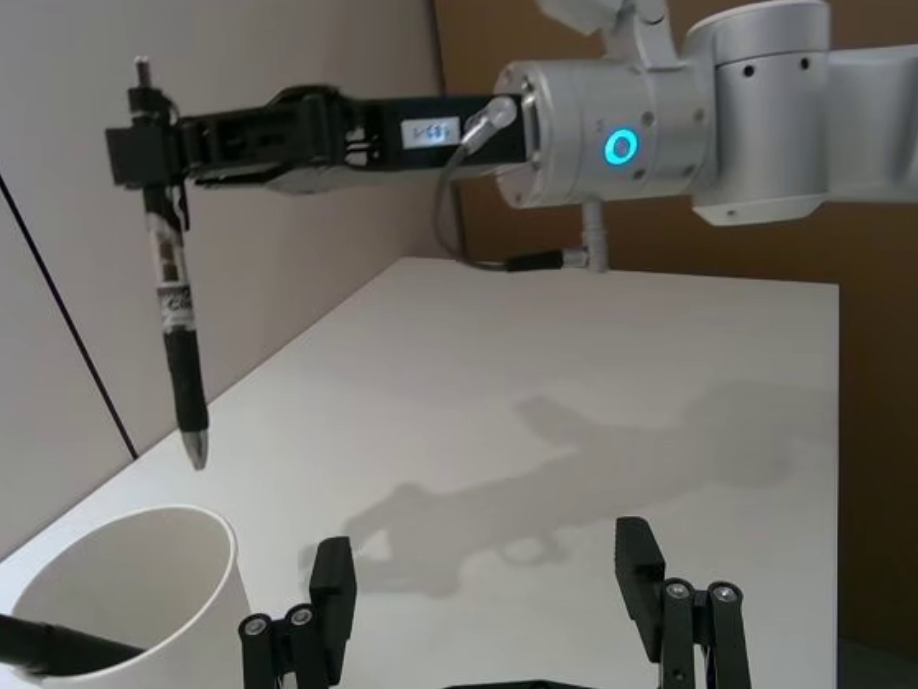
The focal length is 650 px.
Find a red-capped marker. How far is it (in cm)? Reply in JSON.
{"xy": [22, 642], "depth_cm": 21.3}
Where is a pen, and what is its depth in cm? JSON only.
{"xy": [171, 319], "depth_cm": 23.0}
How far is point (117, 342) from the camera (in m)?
0.511
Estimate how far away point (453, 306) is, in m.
0.718
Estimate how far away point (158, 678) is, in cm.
23.5
